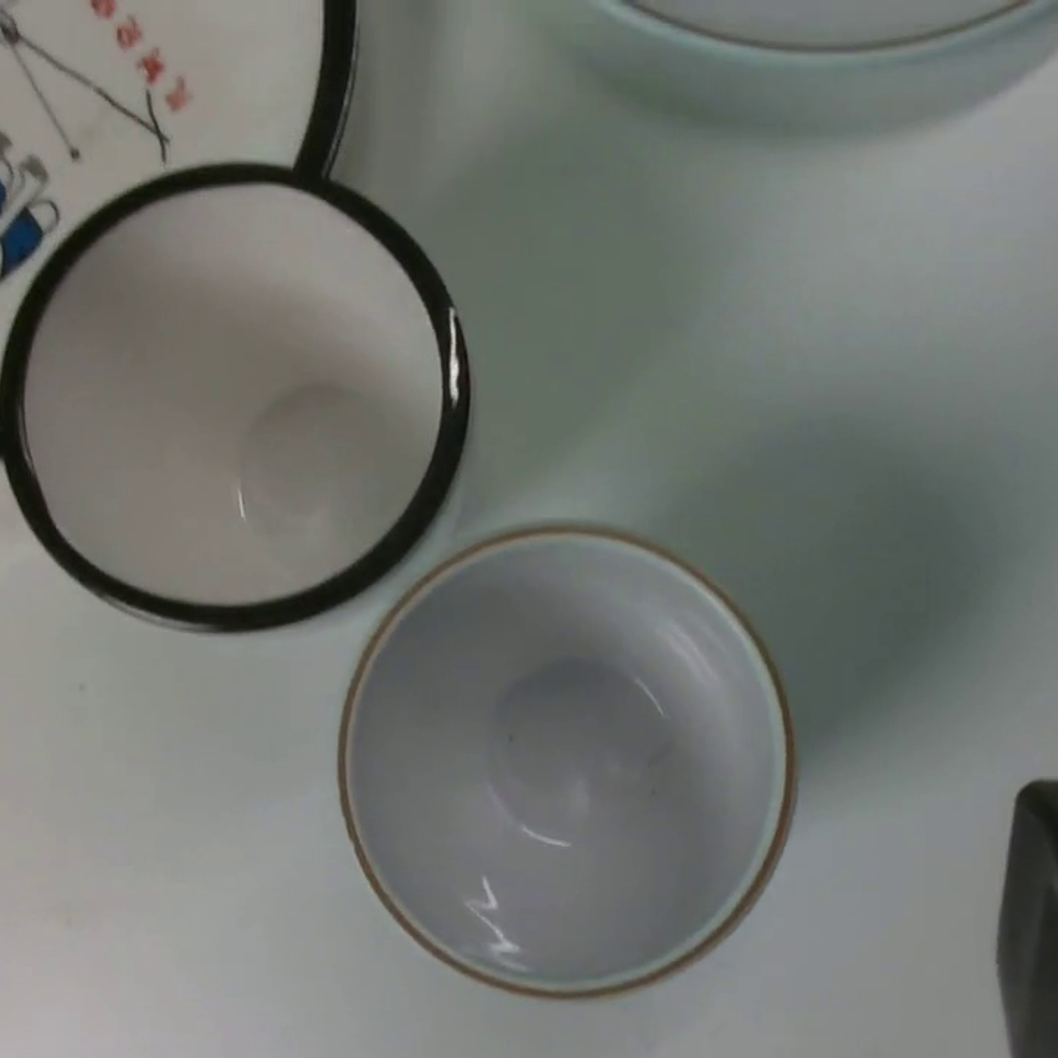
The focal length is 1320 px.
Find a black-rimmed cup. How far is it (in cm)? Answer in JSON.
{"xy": [234, 401], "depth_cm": 27.0}
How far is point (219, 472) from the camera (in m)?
0.277
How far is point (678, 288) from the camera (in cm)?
30.1
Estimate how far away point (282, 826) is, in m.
0.284
